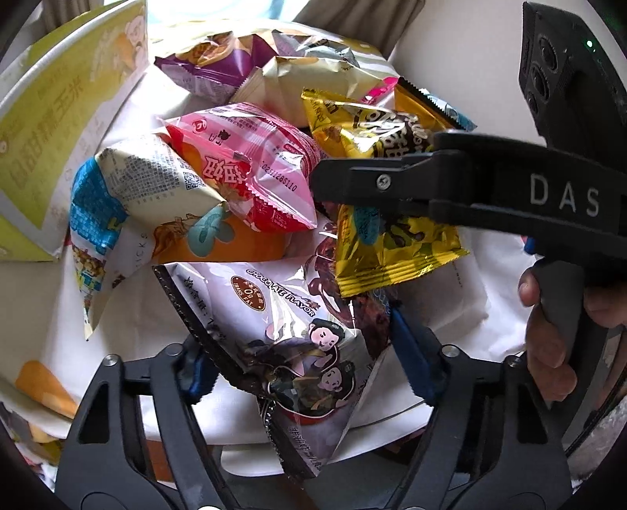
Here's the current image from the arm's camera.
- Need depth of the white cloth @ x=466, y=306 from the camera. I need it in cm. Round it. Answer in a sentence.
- The camera is separated from the white cloth @ x=466, y=306 by 15 centimetres.
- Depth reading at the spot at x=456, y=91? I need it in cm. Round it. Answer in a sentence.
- Measured from the camera, the spot at x=456, y=91 is 65 centimetres away.
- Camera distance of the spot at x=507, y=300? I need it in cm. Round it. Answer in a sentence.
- The spot at x=507, y=300 lies at roughly 17 centimetres from the camera.
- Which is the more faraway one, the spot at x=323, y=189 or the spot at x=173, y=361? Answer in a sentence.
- Measured from the camera, the farther of the spot at x=323, y=189 and the spot at x=173, y=361 is the spot at x=323, y=189.
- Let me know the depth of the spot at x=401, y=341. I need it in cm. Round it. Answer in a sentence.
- The range from the camera to the spot at x=401, y=341 is 9 centimetres.
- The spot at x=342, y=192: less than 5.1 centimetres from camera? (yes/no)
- no
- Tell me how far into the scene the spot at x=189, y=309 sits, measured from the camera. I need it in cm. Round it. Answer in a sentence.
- Looking through the camera, the spot at x=189, y=309 is about 7 centimetres away.
